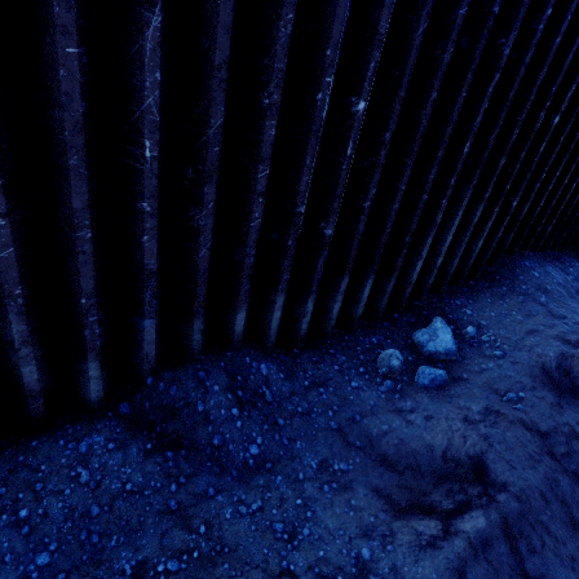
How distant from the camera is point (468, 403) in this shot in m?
5.30

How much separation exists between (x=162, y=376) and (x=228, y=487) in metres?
1.24

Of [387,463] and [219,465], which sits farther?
[387,463]

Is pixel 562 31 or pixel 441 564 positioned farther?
pixel 562 31

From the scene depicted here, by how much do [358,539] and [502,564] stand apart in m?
1.43

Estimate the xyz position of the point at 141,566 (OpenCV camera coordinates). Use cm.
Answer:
(-121, 226, 340)

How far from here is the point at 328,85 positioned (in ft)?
11.5

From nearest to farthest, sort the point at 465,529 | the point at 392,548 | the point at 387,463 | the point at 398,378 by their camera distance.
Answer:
1. the point at 392,548
2. the point at 465,529
3. the point at 387,463
4. the point at 398,378

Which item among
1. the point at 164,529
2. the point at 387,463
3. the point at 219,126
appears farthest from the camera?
the point at 387,463

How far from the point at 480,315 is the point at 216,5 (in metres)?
5.83

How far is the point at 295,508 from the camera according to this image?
4030 mm

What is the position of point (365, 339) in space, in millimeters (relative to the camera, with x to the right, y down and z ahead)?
(1060, 696, 5925)

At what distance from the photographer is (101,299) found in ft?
11.2

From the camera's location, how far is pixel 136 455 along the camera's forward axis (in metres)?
3.87

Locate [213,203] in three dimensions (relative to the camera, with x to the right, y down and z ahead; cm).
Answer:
(-65, -74, 349)

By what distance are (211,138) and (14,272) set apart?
1.71 metres

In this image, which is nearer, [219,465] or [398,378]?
[219,465]

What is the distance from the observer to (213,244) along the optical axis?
3.81 m

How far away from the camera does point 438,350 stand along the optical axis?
5897 mm

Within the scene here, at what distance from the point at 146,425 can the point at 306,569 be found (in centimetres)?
193

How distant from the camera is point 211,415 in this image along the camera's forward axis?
419 cm

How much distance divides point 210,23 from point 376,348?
4.42 metres

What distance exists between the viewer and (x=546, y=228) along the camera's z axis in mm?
8287
